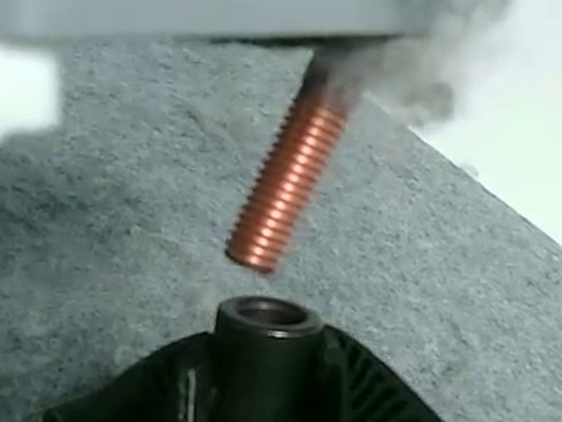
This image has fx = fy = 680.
The distance between the lens and the sleeve @ (251, 415) is 4.8 inches.
The camera sees point (170, 301) at a depth of 10.7 inches.
The picture puts point (364, 280) at a depth of 13.1 inches.
The range offset of point (137, 220) beyond point (42, 367) is 2.9 inches.
The depth of point (128, 407) is 3.9 inches.
The camera is separated from point (163, 48) by 17.3 inches.
The camera is separated from point (475, 158) by 18.6 inches.
